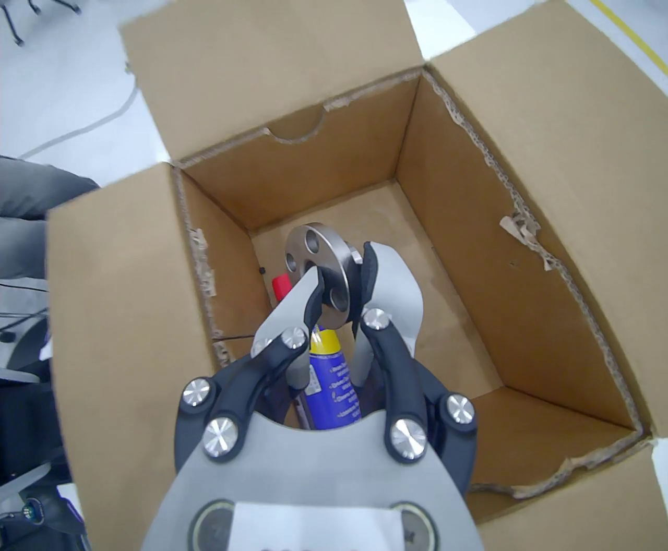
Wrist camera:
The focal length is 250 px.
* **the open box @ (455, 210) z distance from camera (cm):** 23.9
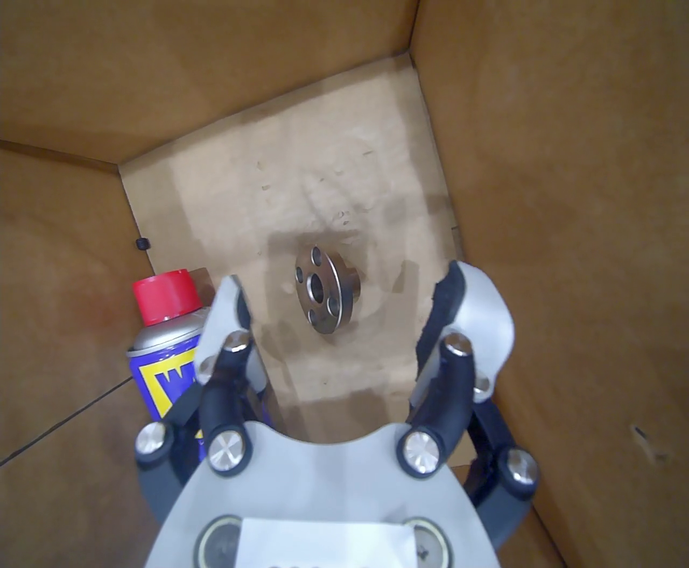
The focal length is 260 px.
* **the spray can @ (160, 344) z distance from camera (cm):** 13.5
